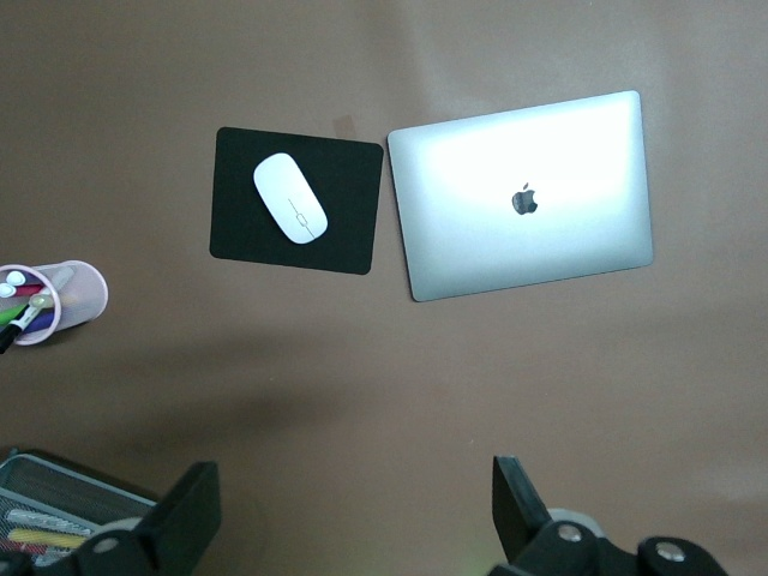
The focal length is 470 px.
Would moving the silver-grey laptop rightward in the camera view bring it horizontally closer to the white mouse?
no
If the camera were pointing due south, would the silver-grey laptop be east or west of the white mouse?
west
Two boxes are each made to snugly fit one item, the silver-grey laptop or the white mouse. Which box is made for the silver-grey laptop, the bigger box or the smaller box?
the bigger box
